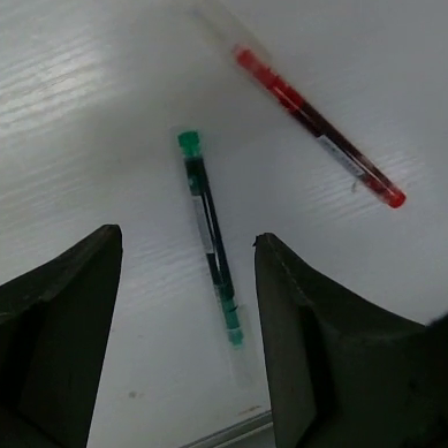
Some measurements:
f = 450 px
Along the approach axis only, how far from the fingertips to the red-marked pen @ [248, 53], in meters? It's 0.094 meters.
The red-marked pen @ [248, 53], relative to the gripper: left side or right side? I'd say right.
